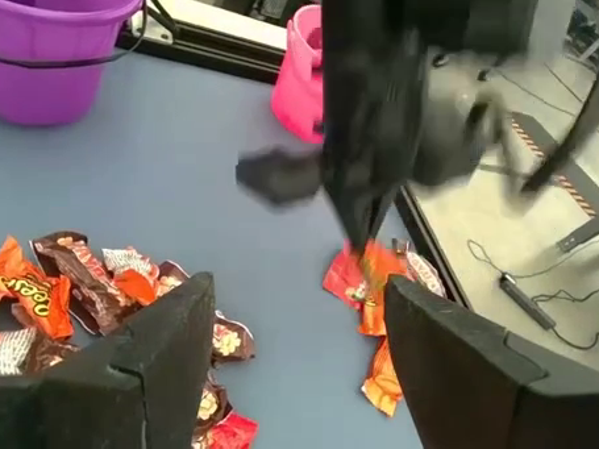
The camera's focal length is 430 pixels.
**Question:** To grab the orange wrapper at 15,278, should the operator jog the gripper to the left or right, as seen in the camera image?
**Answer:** left

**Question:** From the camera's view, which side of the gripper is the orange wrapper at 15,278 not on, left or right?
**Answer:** right

